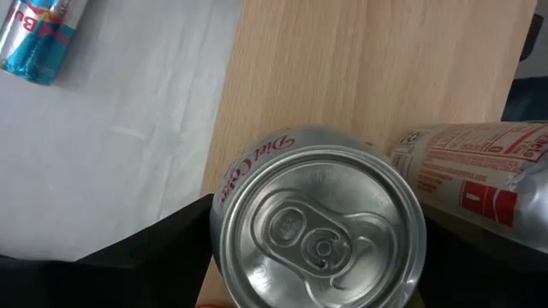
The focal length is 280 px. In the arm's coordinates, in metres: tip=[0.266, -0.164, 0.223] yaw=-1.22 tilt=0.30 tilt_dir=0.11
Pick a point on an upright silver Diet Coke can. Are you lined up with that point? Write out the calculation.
Upright silver Diet Coke can: at (318, 224)
Where the gripper would land: (301, 205)
Offset right in the picture ≈ 0.000 m
Offset up in the picture ≈ 0.001 m
Picture right, in the arm's axes = (cos(yaw), sin(yaw)) = (cos(-1.22), sin(-1.22)) = (0.344, -0.939)
Picture up, in the arm's axes = (-sin(yaw), cos(yaw)) = (0.939, 0.344)
Move = offset right * picture right + offset up * picture up = 0.000 * (0.344, -0.939) + 0.001 * (0.939, 0.344) = (0.001, 0.000) m
New position = tip + move = (0.266, -0.164) + (0.001, 0.000) = (0.267, -0.164) m
Length of the move = sqrt(0.001^2 + 0.000^2) = 0.001 m
Lined up (within 0.02 m)? 0.001 < 0.02, so yes
